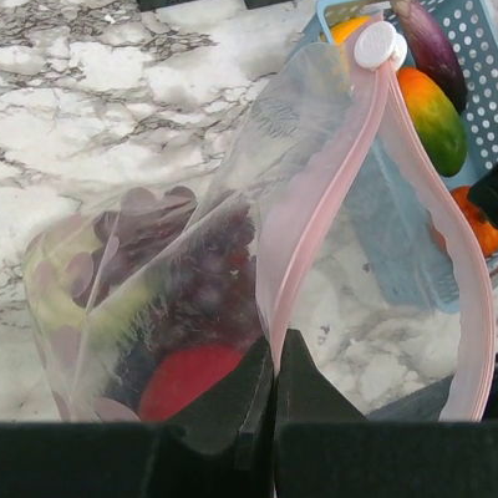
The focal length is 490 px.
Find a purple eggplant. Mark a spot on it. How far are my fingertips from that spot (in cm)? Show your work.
Where the fingertips would meet: at (282, 339), depth ~ 14.9 cm
Purple eggplant: at (431, 50), depth ~ 48.9 cm
Ahead = object depth - fingertip depth = 48.9 - 14.9 = 34.0 cm
Right of the fingertips ~ 13.5 cm
Down from the fingertips ~ -24.8 cm
Total distance = sqrt(ahead**2 + right**2 + down**2) = sqrt(34.0**2 + 13.5**2 + (-24.8)**2) = 44.2 cm
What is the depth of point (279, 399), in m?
0.092
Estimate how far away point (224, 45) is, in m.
0.450
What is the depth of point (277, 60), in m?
0.477
